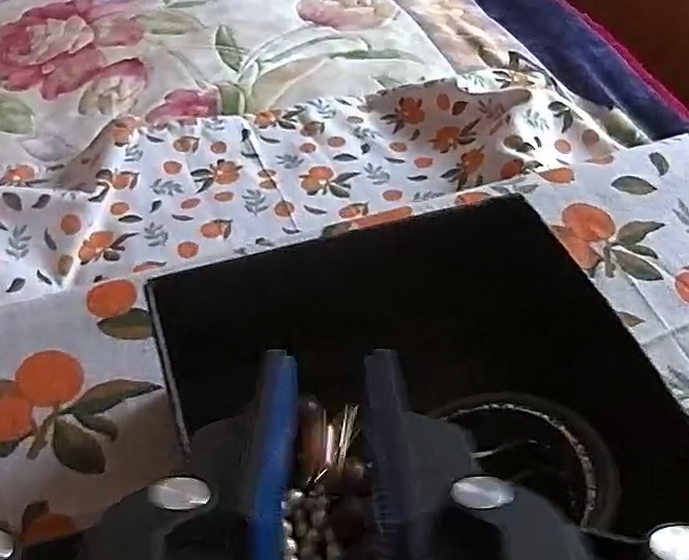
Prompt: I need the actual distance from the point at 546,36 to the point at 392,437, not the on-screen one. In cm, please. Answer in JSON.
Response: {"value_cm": 102.1}

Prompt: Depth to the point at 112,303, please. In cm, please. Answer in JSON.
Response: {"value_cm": 24.3}

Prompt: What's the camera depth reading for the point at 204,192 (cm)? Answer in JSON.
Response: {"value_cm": 67.8}

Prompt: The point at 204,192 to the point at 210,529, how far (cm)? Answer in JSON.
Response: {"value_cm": 62.7}

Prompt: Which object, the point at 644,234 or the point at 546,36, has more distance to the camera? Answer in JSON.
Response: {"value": "point at 546,36"}

